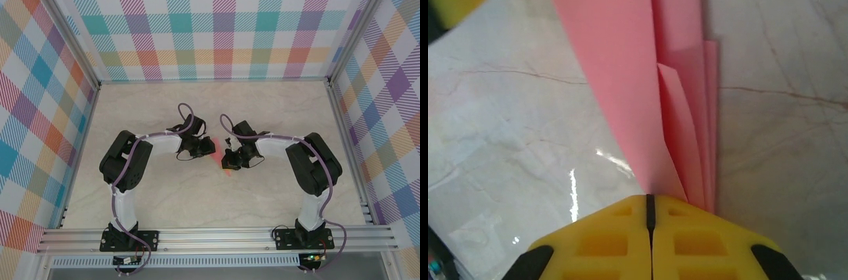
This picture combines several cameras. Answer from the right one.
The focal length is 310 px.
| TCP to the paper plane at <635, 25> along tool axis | 0.7 cm |
